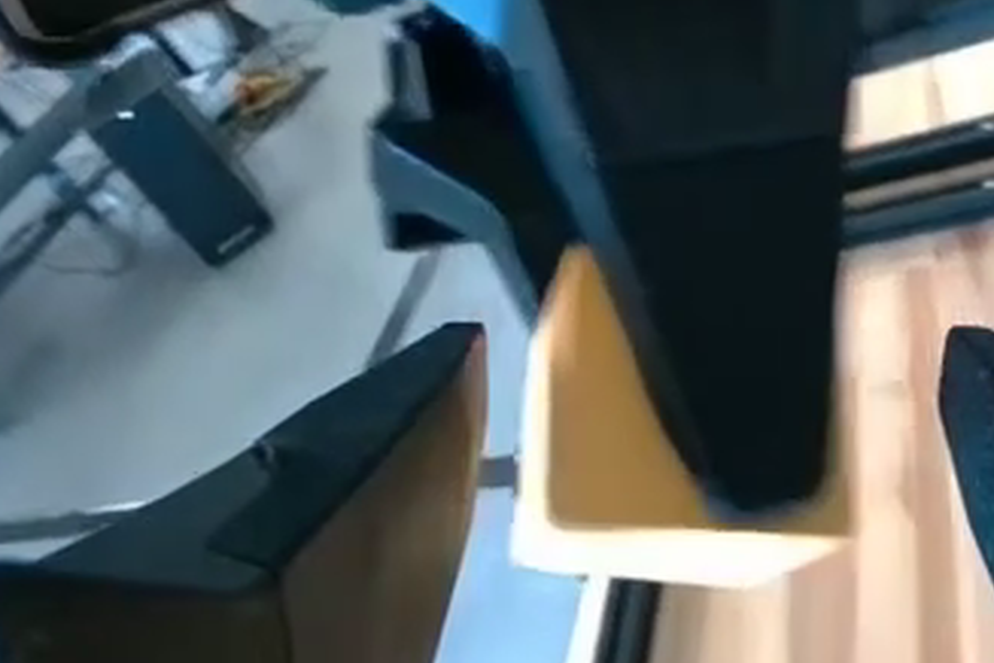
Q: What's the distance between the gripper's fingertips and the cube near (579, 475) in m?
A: The Euclidean distance from the gripper fingertips to the cube near (579, 475) is 0.024 meters.
